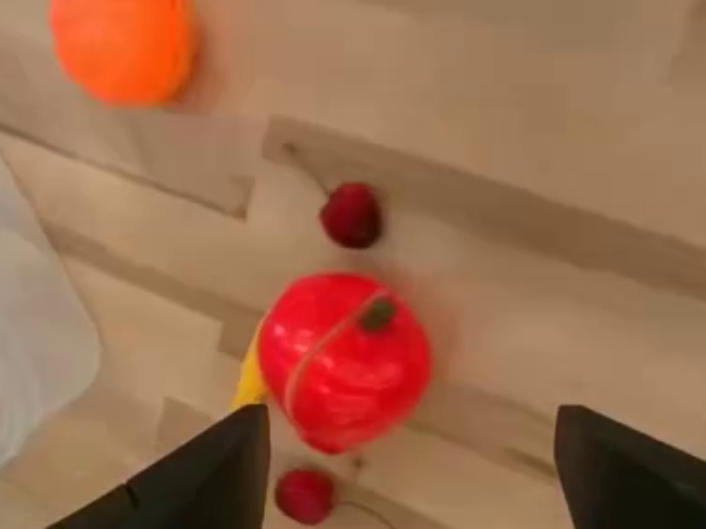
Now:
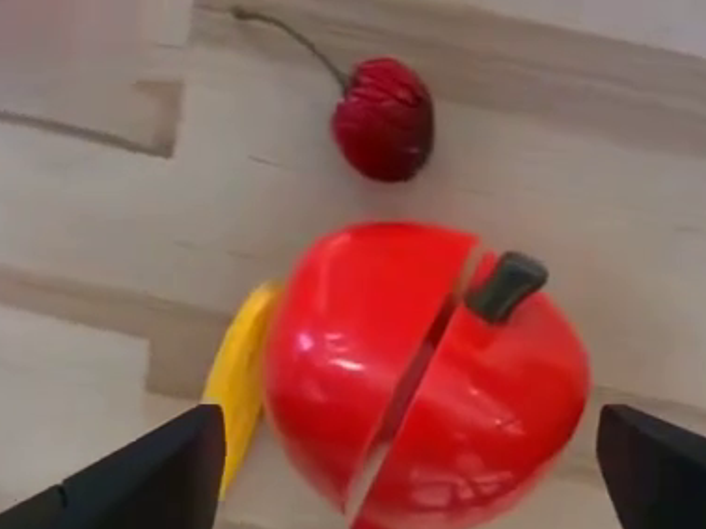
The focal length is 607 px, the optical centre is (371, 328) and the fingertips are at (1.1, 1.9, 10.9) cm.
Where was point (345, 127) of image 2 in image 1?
[326, 219]
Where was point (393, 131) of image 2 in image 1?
[351, 224]
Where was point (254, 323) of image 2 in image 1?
[265, 321]
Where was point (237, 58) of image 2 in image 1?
[285, 169]
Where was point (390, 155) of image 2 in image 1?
[350, 236]
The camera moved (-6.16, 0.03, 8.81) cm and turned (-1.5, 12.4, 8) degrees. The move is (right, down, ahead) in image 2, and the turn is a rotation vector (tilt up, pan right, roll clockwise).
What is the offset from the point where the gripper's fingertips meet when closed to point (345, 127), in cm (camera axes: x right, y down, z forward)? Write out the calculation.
In image 1: (326, 219)
Lens distortion: small
With the camera's turn undone = (326, 219) rotated by (1.5, -12.4, -8) degrees = (172, 215)
Parallax in x = 172 - 345 = -173 px
Pixels from centre = 172 - 371 = -199 px
Depth = (focal length · move right - pixels from centre · move ahead) / parallax = (607 · (-6.16) - (-199) · 8.81) / (-173) = (-3739.12 - (-1753.19)) / (-173) = -1985.93 / (-173) = 11.5 cm
Right of the camera = (x - centre x) · depth / focal length = (345 - 371) · 11.5 / 607 = -0.5 cm
Down from the camera = (y - centre y) · depth / focal length = (127 - 328) · 11.5 / 607 = -3.8 cm
From the fingertips = (right, down, depth) - fingertips = (-0.5, -3.8, 11.5) - (1.1, 1.9, 10.9) = (-1.6, -5.7, 0.6) cm
Between the fingers? no
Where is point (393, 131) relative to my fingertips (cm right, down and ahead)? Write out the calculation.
In image 1: (351, 224)
Lens distortion: small
With the camera's turn undone = (351, 224) rotated by (1.5, -12.4, -8) degrees = (200, 217)
Parallax in x = 200 - 393 = -193 px
Pixels from centre = 200 - 371 = -171 px
Depth = (focal length · move right - pixels from centre · move ahead) / parallax = (607 · (-6.16) - (-171) · 8.81) / (-193) = (-3739.12 - (-1506.51)) / (-193) = -2232.61 / (-193) = 11.6 cm
Right of the camera = (x - centre x) · depth / focal length = (393 - 371) · 11.6 / 607 = 0.4 cm
Down from the camera = (y - centre y) · depth / focal length = (131 - 328) · 11.6 / 607 = -3.8 cm
From the fingertips = (right, down, depth) - fingertips = (0.4, -3.8, 11.6) - (1.1, 1.9, 10.9) = (-0.7, -5.7, 0.7) cm
Between the fingers? no
